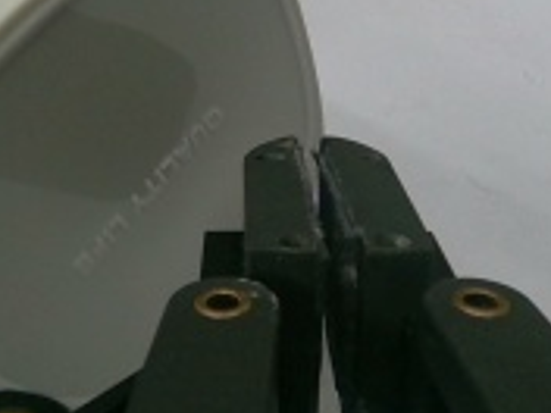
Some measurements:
[request] Which is at less depth: the spot at (411, 95) or the spot at (493, 305)?
[reply] spot at (493, 305)
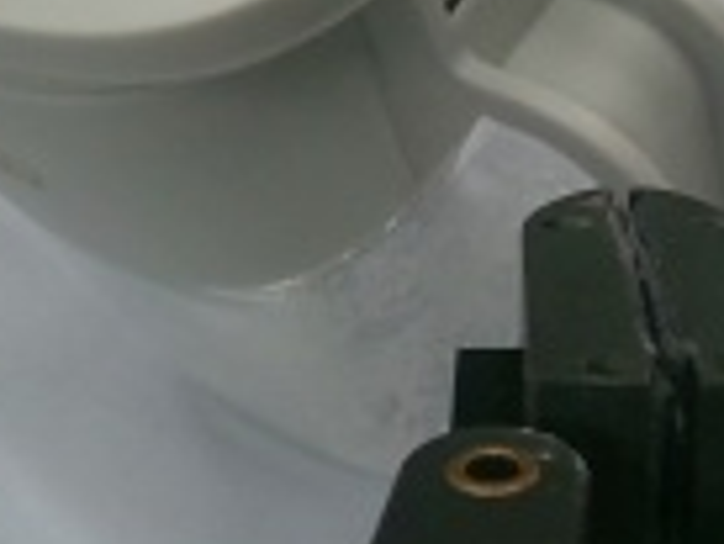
[request] Which is at less depth: the spot at (155, 393) or the spot at (721, 488)?
[reply] spot at (721, 488)
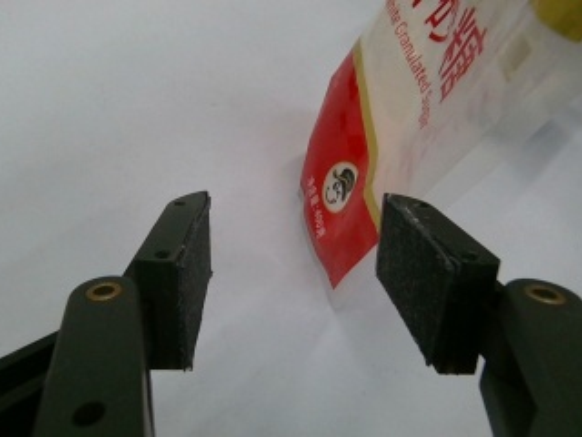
[request] Which is at less depth: the spot at (6, 104) or the red-and-white pouch at (406, 110)?
[reply] red-and-white pouch at (406, 110)
